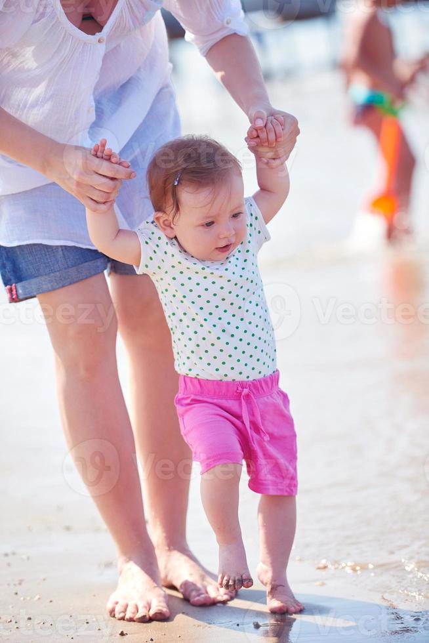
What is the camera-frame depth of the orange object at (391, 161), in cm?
1546.3
